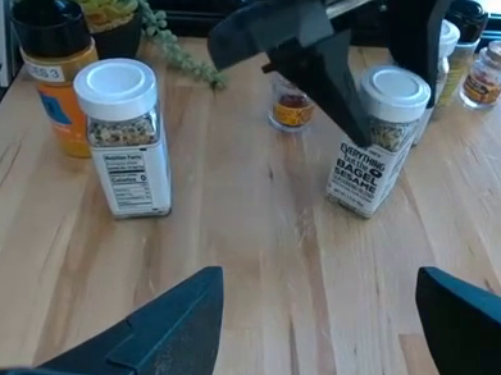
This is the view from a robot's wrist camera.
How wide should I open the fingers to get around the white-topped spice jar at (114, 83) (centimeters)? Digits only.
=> 4.3
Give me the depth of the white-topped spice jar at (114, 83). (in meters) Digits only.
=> 0.234
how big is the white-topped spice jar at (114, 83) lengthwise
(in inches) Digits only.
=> 4.2
